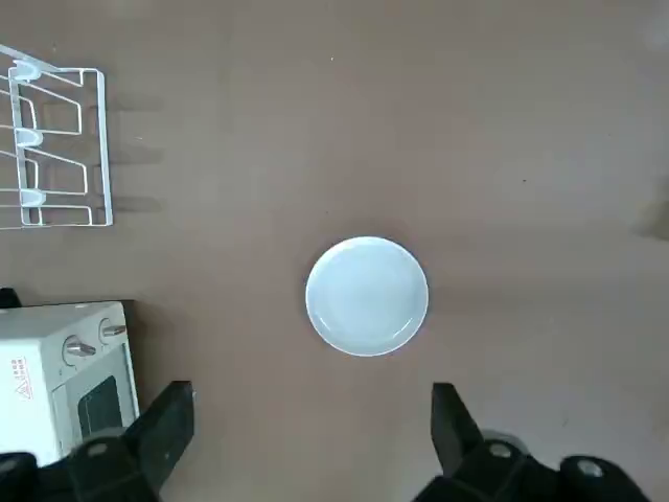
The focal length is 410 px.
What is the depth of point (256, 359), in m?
0.648
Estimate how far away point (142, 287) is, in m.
0.636
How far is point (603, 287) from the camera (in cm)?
62.0
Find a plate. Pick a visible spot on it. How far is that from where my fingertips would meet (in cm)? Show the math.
Where the fingertips would meet: pixel (314, 388), depth ≈ 15.6 cm
Plate: pixel (366, 295), depth ≈ 62.2 cm
Ahead = object depth - fingertip depth = 62.2 - 15.6 = 46.6 cm
Right of the fingertips ≈ 5.4 cm
Down from the fingertips ≈ 0.8 cm
Straight-line distance = √(ahead² + right² + down²) = √(46.6² + 5.4² + 0.8²) = 46.9 cm
